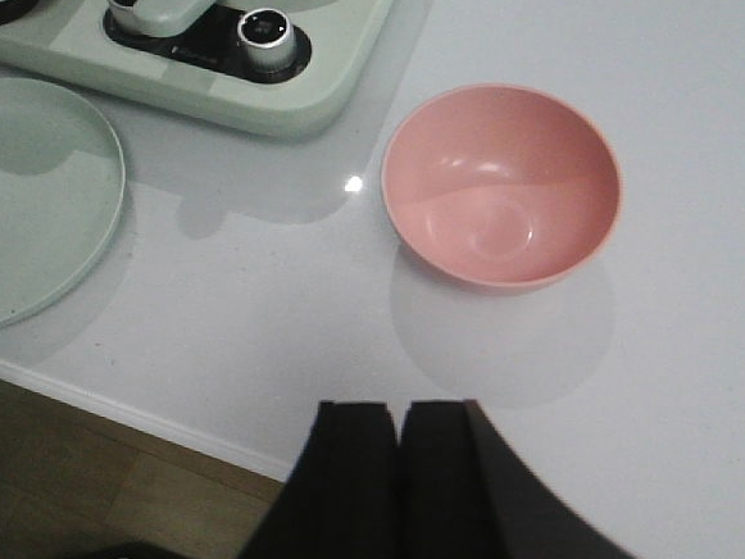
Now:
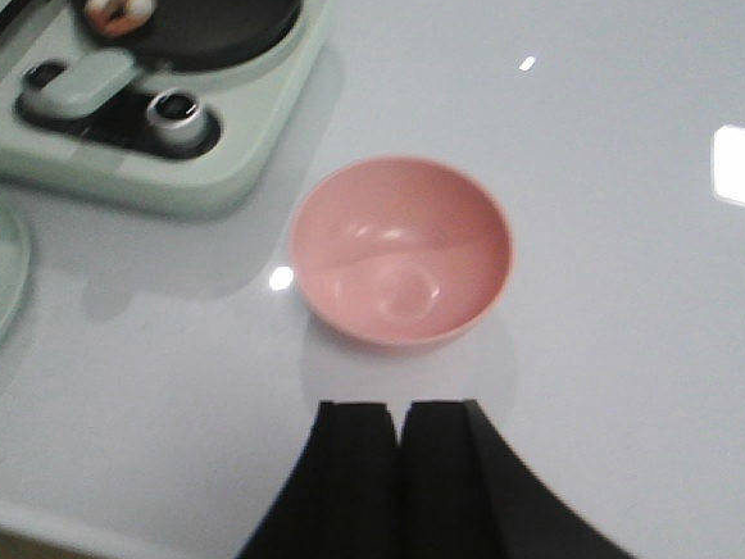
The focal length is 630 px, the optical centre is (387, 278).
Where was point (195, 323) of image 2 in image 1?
[285, 248]
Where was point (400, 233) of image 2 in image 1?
[497, 166]
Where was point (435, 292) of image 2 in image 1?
[531, 232]
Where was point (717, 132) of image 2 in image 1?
out of view
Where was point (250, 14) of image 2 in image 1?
out of view
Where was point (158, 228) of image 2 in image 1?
[249, 147]
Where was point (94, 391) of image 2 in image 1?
[189, 309]
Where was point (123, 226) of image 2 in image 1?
[216, 143]
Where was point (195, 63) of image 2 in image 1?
out of view
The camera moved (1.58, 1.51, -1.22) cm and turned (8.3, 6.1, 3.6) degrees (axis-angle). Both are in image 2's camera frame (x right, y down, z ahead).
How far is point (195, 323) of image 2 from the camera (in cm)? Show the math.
Match in image 1: (285, 248)
Lens distortion: small
Corrected for the turn = (285, 248) rotated by (-8.3, -6.1, -3.6) degrees = (215, 349)
Shift in y = 349 - 323 = 26 px
Pixels from centre = 349 - 278 = 71 px
Depth = (focal length · move down - pixels from centre · move ahead) / shift = (630 · 1.51 - 71 · (-1.22)) / 26 = (951.3 - (-86.62)) / 26 = 1037.92 / 26 = 39.9 cm
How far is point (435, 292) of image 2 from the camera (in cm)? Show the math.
Match in image 1: (531, 232)
Lens distortion: small
Corrected for the turn = (531, 232) rotated by (-8.3, -6.1, -3.6) degrees = (461, 317)
Shift in x = 461 - 435 = 26 px
Pixels from centre = 461 - 387 = 74 px
Depth = (focal length · move right - pixels from centre · move ahead) / shift = (630 · 1.58 - 74 · (-1.22)) / 26 = (995.4 - (-90.28)) / 26 = 1085.68 / 26 = 41.8 cm
